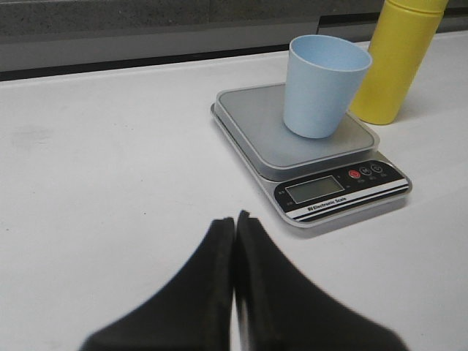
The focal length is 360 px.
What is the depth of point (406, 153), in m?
0.43
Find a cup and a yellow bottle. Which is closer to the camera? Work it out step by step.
Cup: pixel (320, 104), depth: about 33.5 cm
Yellow bottle: pixel (408, 22), depth: about 38.6 cm
Depths: 33.5 < 38.6
Closer: cup
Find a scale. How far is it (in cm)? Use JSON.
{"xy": [317, 180], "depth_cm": 34.7}
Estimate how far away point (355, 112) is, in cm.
48.3
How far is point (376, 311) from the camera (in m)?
0.28
